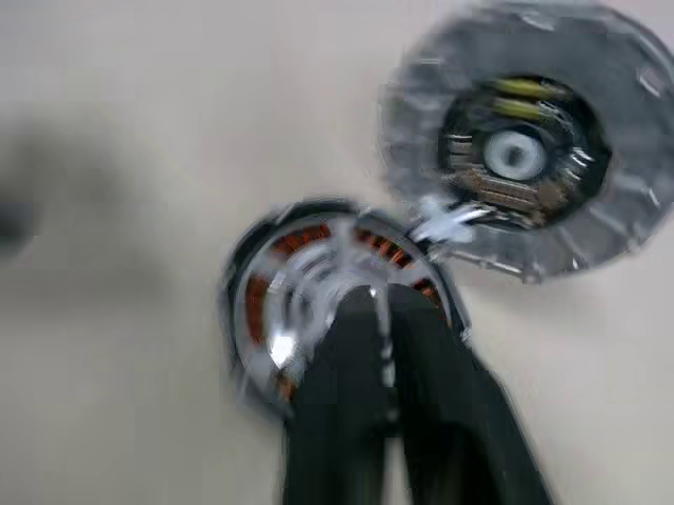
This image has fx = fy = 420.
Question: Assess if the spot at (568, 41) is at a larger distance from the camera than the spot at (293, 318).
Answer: no

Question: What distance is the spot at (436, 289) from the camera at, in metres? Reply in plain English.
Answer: From where the picture was taken, the spot at (436, 289) is about 0.147 metres away.

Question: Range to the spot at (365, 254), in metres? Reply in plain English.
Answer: The image puts the spot at (365, 254) at a depth of 0.145 metres.

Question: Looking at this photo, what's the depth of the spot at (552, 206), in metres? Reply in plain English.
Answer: Seen from the camera, the spot at (552, 206) lies at a depth of 0.134 metres.

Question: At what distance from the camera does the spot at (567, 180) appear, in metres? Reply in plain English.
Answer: The z-distance from the camera to the spot at (567, 180) is 0.128 metres.

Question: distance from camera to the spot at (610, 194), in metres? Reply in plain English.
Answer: The distance from the camera to the spot at (610, 194) is 0.122 metres.

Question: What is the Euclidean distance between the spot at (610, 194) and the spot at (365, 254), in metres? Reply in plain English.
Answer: distance from the spot at (610, 194) to the spot at (365, 254) is roughly 0.076 metres

